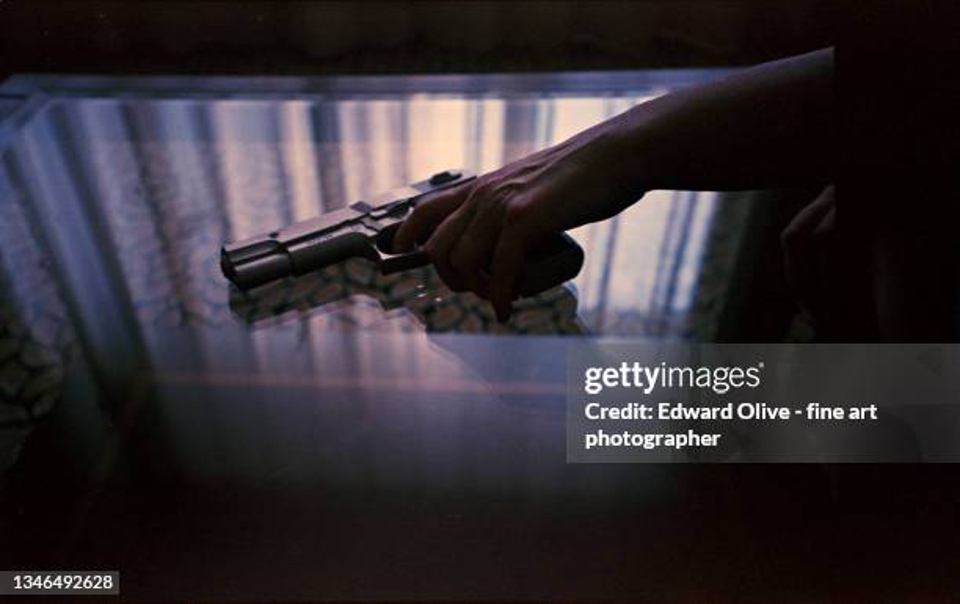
Operator: Checking: how far is the semi-automatic pistol at [377, 242] from my camera right now? [meters] Round it. Format: JSON
Robot: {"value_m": 0.70}
Operator: What's the span of the semi-automatic pistol at [377, 242] along its longest direction? [meters] Round it. Format: JSON
Robot: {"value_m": 0.20}
